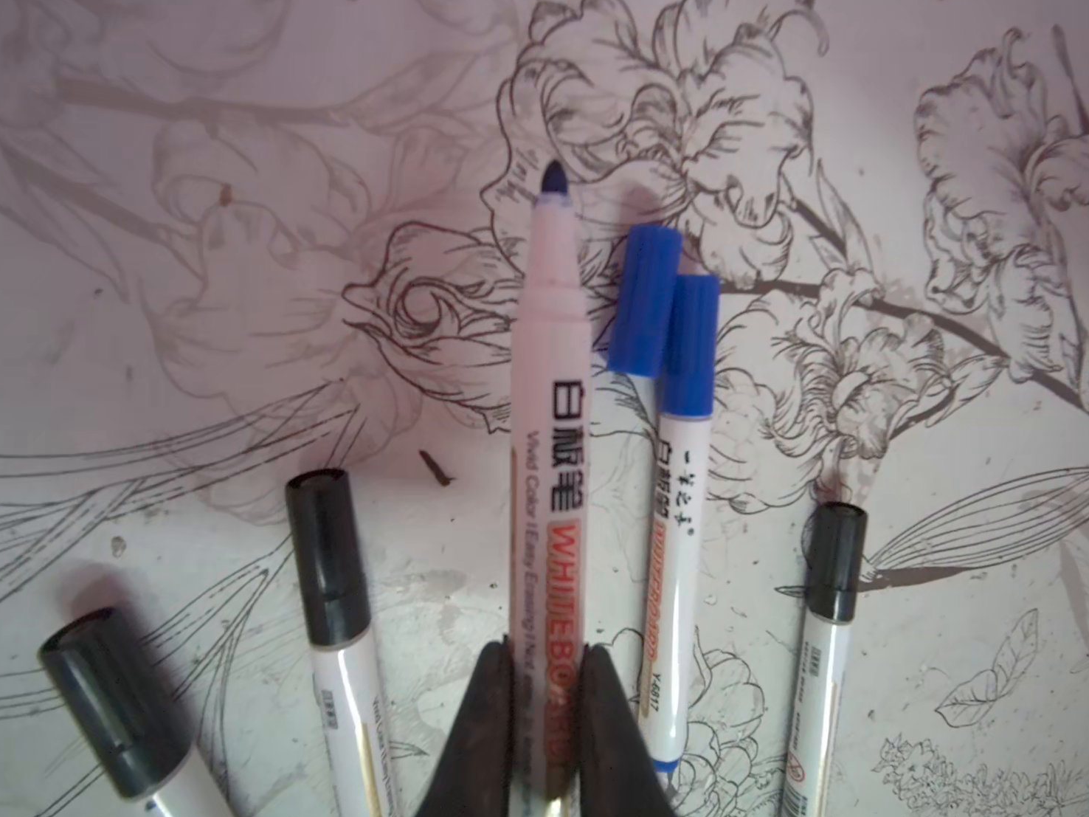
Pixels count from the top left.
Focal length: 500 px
From one end to the other, the black cap located at x=95, y=663 is roughly 0.036 meters.
From the viewpoint of this photo, the pen located at x=351, y=700 is 0.113 meters away.
Looking through the camera, the blue cap located at x=656, y=245 is about 0.119 meters away.
